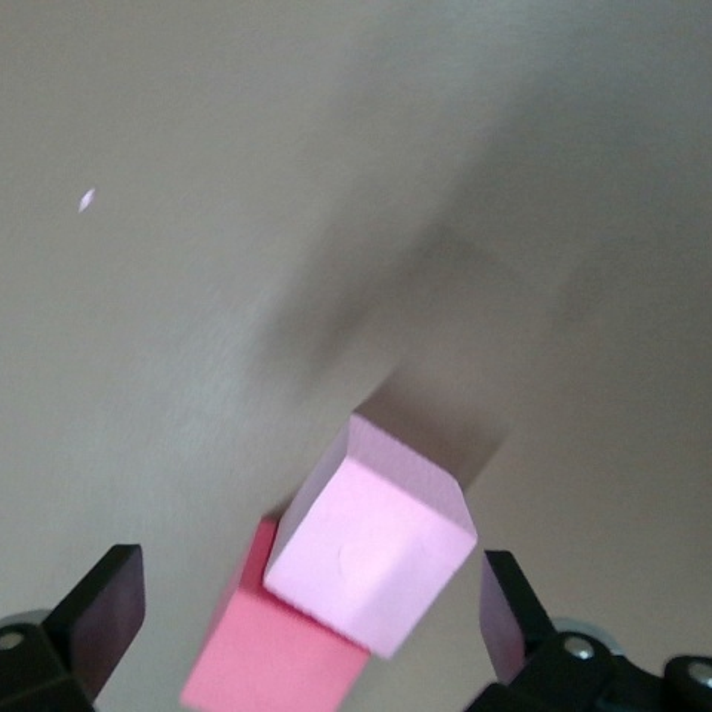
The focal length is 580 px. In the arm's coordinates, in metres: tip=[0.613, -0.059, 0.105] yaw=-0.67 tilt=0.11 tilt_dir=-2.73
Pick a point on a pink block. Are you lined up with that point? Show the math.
Pink block: at (374, 534)
Spot straight below the gripper: (328, 503)
Gap right in the picture ≈ 0.018 m
Gap up in the picture ≈ -0.013 m
Picture right, in the arm's axes = (cos(yaw), sin(yaw)) = (cos(-0.67), sin(-0.67)) = (0.784, -0.621)
Picture up, in the arm's axes = (-sin(yaw), cos(yaw)) = (0.621, 0.784)
Move = gap right * picture right + gap up * picture up = 0.018 * (0.784, -0.621) + (-0.013) * (0.621, 0.784) = (0.006, -0.021) m
Goal = tip + move = (0.613, -0.059) + (0.006, -0.021) = (0.619, -0.080) m
Distance to move = sqrt(0.006^2 + (-0.021)^2) = 0.022 m
Lined up (within 0.02 m)? 0.022 >= 0.02, so no
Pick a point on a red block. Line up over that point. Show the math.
Red block: at (278, 654)
Spot straight below the gripper: (328, 503)
Gap right in the picture ≈ -0.022 m
Gap up in the picture ≈ -0.066 m
Picture right, in the arm's axes = (cos(yaw), sin(yaw)) = (cos(-0.67), sin(-0.67)) = (0.784, -0.621)
Picture up, in the arm's axes = (-sin(yaw), cos(yaw)) = (0.621, 0.784)
Move = gap right * picture right + gap up * picture up = -0.022 * (0.784, -0.621) + (-0.066) * (0.621, 0.784) = (-0.058, -0.038) m
Goal = tip + move = (0.613, -0.059) + (-0.058, -0.038) = (0.555, -0.097) m
Distance to move = sqrt((-0.058)^2 + (-0.038)^2) = 0.069 m
Already lined up (within 0.02 m)? 0.069 >= 0.02, so no
